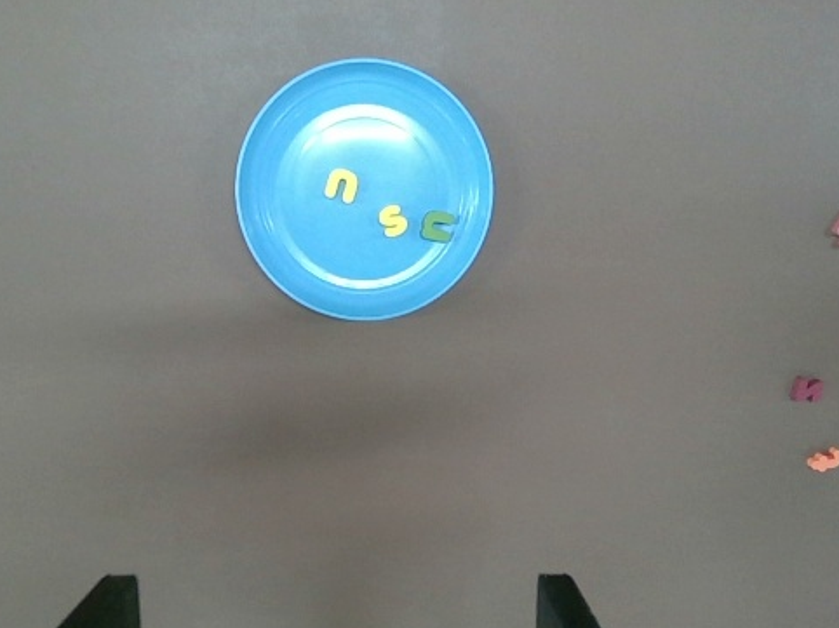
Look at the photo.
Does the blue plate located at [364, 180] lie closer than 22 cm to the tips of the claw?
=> no
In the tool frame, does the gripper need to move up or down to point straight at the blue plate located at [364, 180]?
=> up
